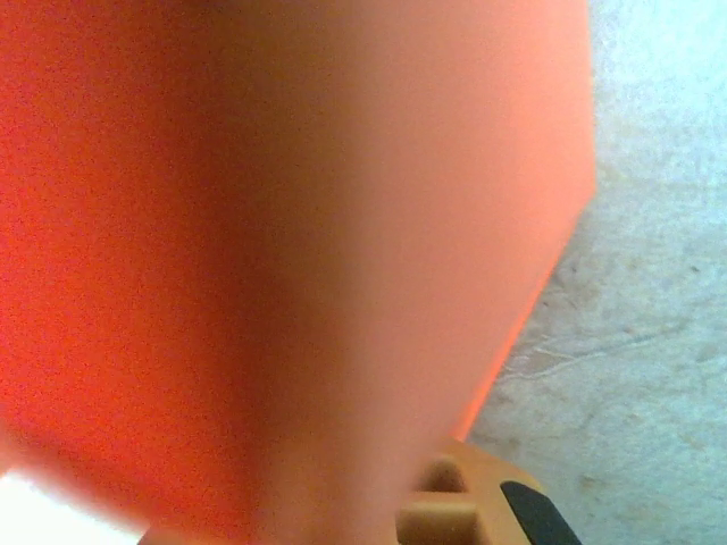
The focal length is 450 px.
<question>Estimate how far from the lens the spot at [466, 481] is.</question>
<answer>It's roughly 6.5cm from the lens.</answer>
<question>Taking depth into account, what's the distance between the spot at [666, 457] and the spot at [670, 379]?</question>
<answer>1.3cm or so.</answer>
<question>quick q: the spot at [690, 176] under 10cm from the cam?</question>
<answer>yes</answer>
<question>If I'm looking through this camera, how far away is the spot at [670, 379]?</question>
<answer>Around 6.8cm.</answer>
